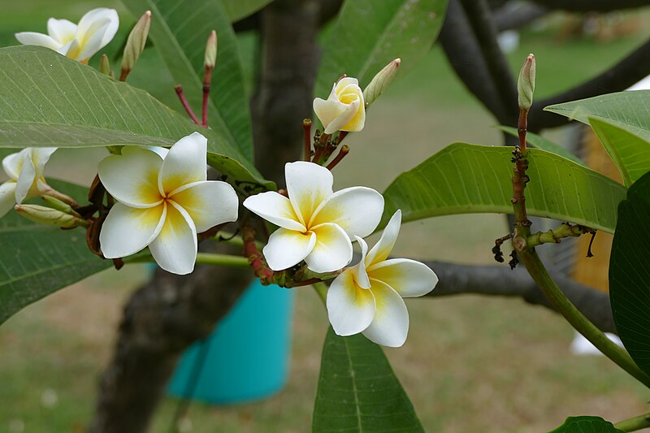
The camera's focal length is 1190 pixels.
the white plumeria flower near 163,202 width, estimated (cm):
7.3
camera-to-green leaf near 495,192 distance (cm):
70.8
true length of the unopened bud near 49,216 (cm):
4.3
physical length of the teal plastic bucket (cm):
31.9
shallower of the unopened bud near 49,216 and the teal plastic bucket:
unopened bud
